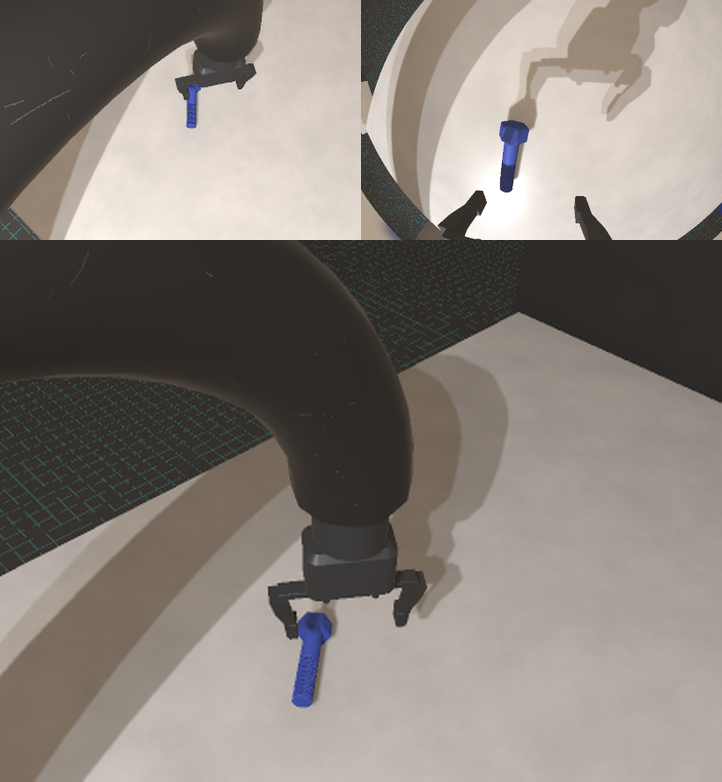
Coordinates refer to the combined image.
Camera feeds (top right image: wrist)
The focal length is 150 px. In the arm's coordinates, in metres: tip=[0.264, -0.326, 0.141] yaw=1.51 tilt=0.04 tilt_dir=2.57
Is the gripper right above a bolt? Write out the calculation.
Bolt: pixel (510, 152)
Where the gripper would land: (536, 163)
Gap right in the image ≈ -0.021 m
Gap up in the image ≈ 0.022 m
Image right, in the arm's axes = (cos(yaw), sin(yaw)) = (cos(1.51), sin(1.51)) = (0.061, 0.998)
Image up, in the arm's axes = (-sin(yaw), cos(yaw)) = (-0.998, 0.061)
Move = gap right × image right + gap up × image up = -0.021 × (0.061, 0.998) + 0.022 × (-0.998, 0.061) = (-0.023, -0.020) m
Goal = tip + move = (0.264, -0.326) + (-0.023, -0.020) = (0.241, -0.346) m
Distance to move = √((-0.023)² + (-0.020)²) = 0.030 m
Lined up (within 0.02 m)? 0.030 ≥ 0.02, so no
